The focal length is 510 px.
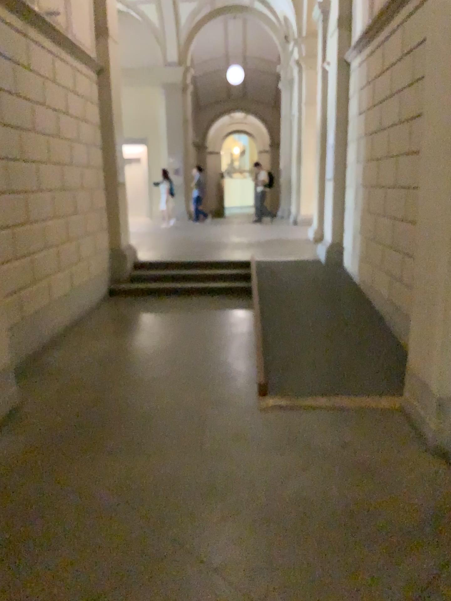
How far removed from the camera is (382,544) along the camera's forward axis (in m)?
2.16

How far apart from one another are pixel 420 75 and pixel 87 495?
300 centimetres

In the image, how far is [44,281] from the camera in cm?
491

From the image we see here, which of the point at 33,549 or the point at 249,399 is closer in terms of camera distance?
the point at 33,549

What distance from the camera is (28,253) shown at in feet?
14.9

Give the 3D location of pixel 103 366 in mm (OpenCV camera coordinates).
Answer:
(-1036, 619, 4348)

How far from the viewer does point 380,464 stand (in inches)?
109

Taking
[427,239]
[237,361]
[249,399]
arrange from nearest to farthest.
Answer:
[427,239] < [249,399] < [237,361]

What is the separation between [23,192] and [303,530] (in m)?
3.63

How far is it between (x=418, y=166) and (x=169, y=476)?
7.64 feet

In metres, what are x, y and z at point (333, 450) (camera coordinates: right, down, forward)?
(0.63, 0.90, 2.93)

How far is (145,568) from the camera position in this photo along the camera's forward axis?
2.05m

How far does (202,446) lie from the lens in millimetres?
3006

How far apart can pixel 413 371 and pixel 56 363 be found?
2895mm

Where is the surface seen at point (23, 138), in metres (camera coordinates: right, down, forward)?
(-1.77, -1.37, 4.47)

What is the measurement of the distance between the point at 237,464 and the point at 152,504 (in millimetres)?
545

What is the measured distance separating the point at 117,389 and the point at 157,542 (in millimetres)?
1780

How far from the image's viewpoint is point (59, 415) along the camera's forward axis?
3434 mm

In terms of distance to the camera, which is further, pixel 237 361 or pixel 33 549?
pixel 237 361

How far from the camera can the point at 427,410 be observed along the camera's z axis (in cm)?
301

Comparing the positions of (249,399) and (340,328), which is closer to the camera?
(249,399)

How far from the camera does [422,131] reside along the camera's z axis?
3012mm

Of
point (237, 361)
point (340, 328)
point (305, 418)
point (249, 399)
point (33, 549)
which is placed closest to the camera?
point (33, 549)
